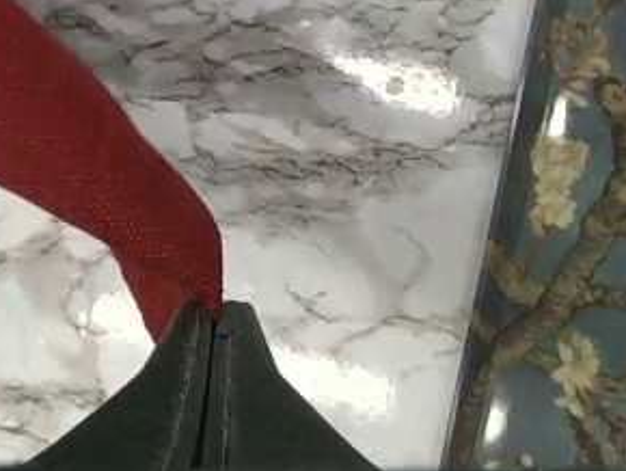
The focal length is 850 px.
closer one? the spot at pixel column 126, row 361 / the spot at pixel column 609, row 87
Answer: spot at pixel column 609, row 87
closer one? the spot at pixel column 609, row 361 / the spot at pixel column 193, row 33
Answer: spot at pixel column 609, row 361
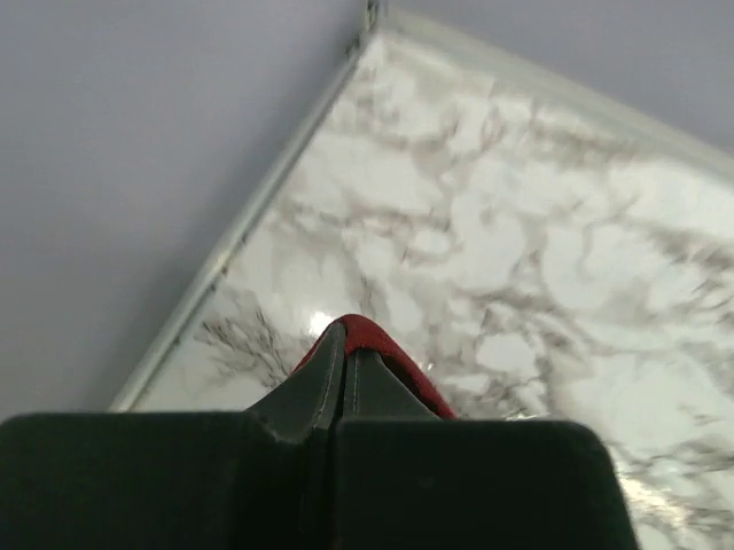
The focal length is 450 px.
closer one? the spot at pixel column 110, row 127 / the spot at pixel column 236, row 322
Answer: spot at pixel column 110, row 127
